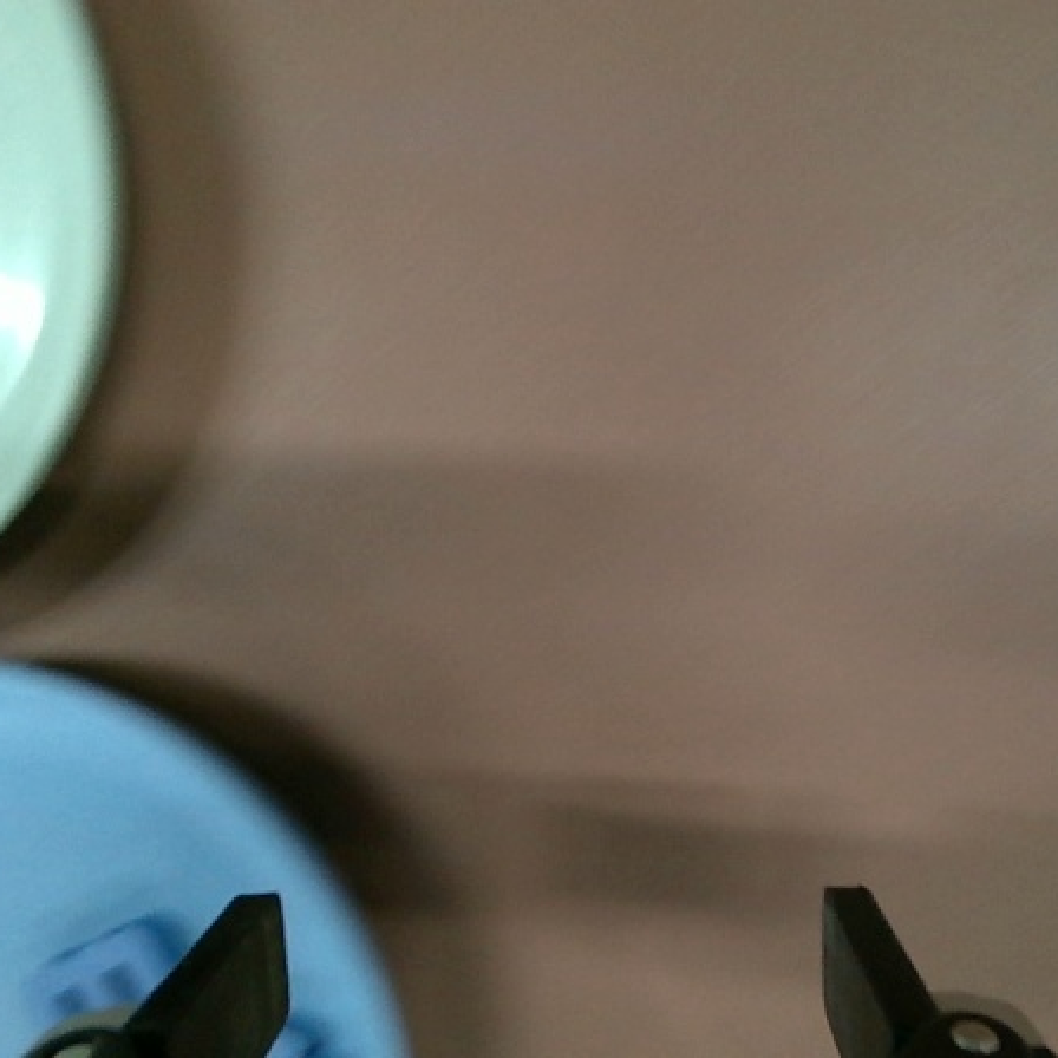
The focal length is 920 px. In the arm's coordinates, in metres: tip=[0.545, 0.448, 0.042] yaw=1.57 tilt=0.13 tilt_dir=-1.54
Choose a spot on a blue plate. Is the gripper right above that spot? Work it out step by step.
Blue plate: at (53, 839)
Going straight down, the gripper lands at: (594, 806)
Offset right in the image ≈ -0.134 m
Offset up in the image ≈ -0.011 m
Image right, in the arm's axes = (cos(yaw), sin(yaw)) = (cos(1.57), sin(1.57)) = (0.001, 1.000)
Image up, in the arm's axes = (-sin(yaw), cos(yaw)) = (-1.000, 0.001)
Move = offset right × image right + offset up × image up = -0.134 × (0.001, 1.000) + (-0.011) × (-1.000, 0.001) = (0.011, -0.134) m
New position = tip + move = (0.545, 0.448) + (0.011, -0.134) = (0.556, 0.314) m
Length of the move = √(0.011² + (-0.134)²) = 0.134 m
Lined up (within 0.02 m)? 0.134 ≥ 0.02, so no
